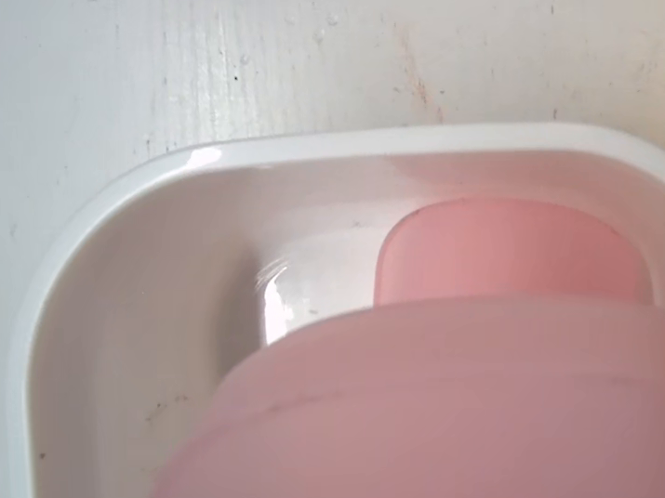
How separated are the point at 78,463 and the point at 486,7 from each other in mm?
156

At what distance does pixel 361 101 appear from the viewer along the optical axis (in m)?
0.195

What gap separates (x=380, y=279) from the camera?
0.180 m

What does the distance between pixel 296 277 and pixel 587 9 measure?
0.117 metres

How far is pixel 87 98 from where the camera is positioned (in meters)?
0.215

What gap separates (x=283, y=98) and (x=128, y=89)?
0.047 m

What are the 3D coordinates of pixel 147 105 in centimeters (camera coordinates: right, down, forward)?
(-5.3, -4.1, 21.1)

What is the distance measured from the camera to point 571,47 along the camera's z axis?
0.590 ft

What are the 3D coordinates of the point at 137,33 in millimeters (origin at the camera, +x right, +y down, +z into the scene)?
(-56, -61, 211)

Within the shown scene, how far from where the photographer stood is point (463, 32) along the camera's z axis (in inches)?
7.38

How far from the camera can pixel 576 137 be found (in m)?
0.122

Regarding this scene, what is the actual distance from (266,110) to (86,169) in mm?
58

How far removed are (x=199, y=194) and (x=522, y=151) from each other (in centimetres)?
7.2

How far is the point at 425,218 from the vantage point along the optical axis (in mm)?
172

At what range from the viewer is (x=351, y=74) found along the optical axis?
196 mm

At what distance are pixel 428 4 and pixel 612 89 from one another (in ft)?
0.202

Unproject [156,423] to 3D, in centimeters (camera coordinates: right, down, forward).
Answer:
(-4.5, 4.4, 18.7)

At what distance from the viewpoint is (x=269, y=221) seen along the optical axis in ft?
0.623
